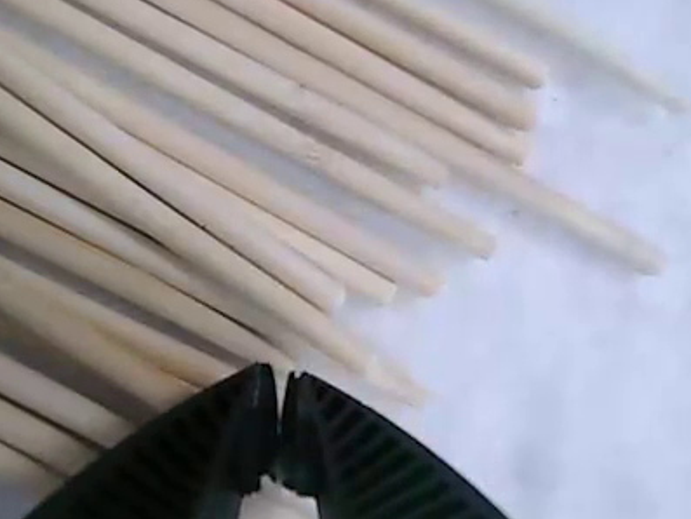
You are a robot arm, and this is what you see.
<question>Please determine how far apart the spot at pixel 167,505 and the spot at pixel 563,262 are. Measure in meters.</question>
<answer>~0.094 m.</answer>
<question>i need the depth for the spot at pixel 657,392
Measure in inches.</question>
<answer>~6.2 in.</answer>
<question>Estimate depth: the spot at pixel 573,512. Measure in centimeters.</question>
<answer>~15.3 cm.</answer>
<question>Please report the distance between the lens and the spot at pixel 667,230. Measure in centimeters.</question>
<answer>~16.2 cm.</answer>
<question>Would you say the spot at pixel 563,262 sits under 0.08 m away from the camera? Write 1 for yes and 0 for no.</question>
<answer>0</answer>
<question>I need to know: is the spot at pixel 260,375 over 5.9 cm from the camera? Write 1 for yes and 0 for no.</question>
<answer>1</answer>
